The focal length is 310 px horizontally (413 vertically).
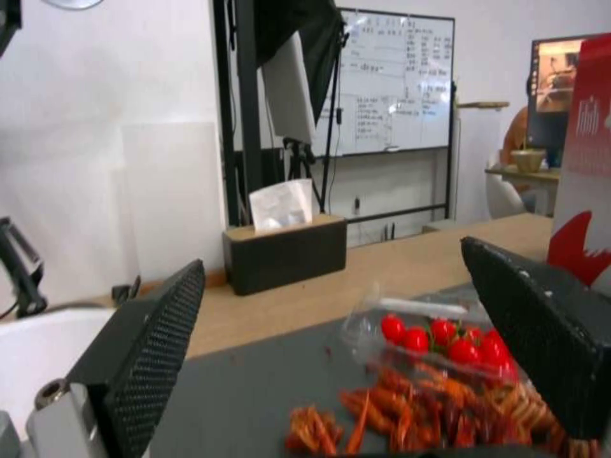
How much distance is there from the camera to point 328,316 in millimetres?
478

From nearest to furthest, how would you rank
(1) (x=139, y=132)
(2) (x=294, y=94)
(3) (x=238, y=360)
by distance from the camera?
(3) (x=238, y=360), (1) (x=139, y=132), (2) (x=294, y=94)

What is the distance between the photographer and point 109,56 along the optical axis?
52.5 centimetres

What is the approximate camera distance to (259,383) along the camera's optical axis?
351 millimetres

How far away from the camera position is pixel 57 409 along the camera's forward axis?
0.064 metres

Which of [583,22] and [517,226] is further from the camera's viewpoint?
[583,22]

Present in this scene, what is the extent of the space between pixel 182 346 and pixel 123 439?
0.031 m

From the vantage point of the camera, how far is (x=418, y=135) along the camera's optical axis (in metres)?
2.844

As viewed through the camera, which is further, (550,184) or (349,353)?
(550,184)

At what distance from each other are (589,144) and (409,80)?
244.9cm

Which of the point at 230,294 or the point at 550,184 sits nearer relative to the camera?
the point at 230,294

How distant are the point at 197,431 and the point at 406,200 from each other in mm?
3131

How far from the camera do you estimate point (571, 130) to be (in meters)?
0.503

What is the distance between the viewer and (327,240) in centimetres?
59.9

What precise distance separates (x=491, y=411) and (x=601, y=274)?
368mm

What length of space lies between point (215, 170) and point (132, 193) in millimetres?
139

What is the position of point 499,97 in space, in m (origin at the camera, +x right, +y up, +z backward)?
(2.043, 1.058, -3.212)

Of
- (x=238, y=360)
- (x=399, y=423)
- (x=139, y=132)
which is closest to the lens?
(x=399, y=423)

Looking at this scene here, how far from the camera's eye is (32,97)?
0.497 m

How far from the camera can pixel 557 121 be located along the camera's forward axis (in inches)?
53.65

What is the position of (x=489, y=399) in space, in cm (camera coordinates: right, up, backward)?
(17.0, -11.6, -28.2)

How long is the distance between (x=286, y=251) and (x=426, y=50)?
8.923ft

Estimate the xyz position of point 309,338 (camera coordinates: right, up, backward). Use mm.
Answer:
(7, -109, -424)
